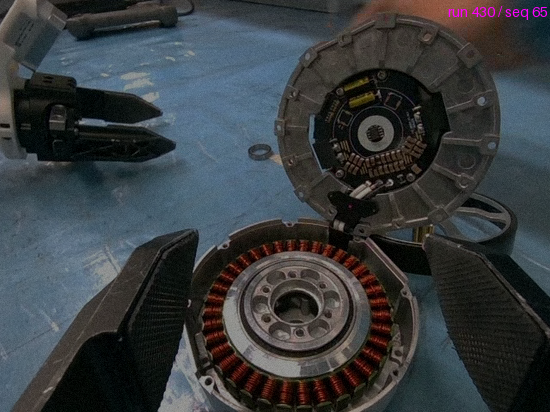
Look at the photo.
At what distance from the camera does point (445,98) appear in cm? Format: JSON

{"answer_cm": 13.2}

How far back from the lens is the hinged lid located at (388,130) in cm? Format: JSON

{"answer_cm": 14.7}

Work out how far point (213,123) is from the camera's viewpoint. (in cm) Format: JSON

{"answer_cm": 33.7}

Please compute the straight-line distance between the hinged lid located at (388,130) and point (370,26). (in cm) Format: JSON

{"answer_cm": 4.2}

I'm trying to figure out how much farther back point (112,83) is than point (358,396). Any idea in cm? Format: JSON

{"answer_cm": 33.8}

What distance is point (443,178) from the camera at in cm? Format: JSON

{"answer_cm": 14.1}

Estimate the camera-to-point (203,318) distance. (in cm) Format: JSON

{"answer_cm": 13.7}

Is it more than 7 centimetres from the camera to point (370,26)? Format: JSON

{"answer": true}

